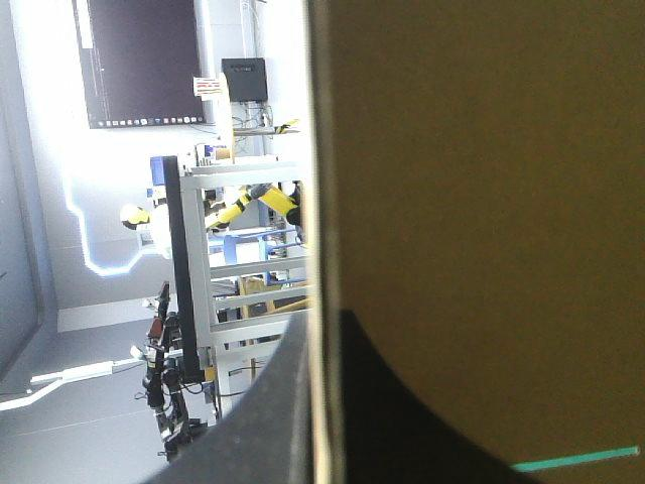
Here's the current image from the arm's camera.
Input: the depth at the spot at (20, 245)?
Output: 5.03 m
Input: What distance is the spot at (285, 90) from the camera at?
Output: 4.73 m
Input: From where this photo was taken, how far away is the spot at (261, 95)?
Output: 5.49 m
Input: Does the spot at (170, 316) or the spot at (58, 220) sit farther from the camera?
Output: The spot at (58, 220)
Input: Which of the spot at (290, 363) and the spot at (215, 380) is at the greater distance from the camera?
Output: The spot at (215, 380)
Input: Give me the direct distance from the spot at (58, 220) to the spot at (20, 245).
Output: 0.47 m
